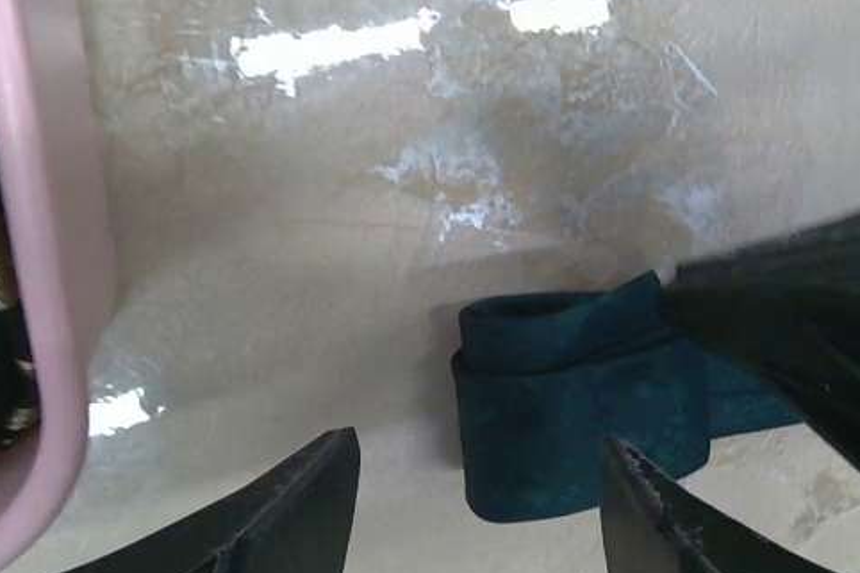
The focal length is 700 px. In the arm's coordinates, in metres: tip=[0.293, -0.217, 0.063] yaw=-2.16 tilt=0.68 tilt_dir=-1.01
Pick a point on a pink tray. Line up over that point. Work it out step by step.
Pink tray: pixel (0, 497)
Where the gripper would land: (424, 377)
Error right in the picture ≈ -0.077 m
Error up in the picture ≈ 0.011 m, after correcting for the viewing angle (in raw pixels, the point is below the landing spot)
Picture right, in the arm's axes = (cos(yaw), sin(yaw)) = (cos(-2.16), sin(-2.16)) = (-0.556, -0.831)
Picture up, in the arm's axes = (-sin(yaw), cos(yaw)) = (0.831, -0.556)
Move = error right × picture right + error up × picture up = -0.077 × (-0.556, -0.831) + 0.011 × (0.831, -0.556) = (0.052, 0.058) m
Target = tip + move = (0.293, -0.217) + (0.052, 0.058) = (0.345, -0.159) m
Length of the move = √(0.052² + 0.058²) = 0.078 m
Lined up before the move (within 0.02 m)? 0.078 ≥ 0.02, so no
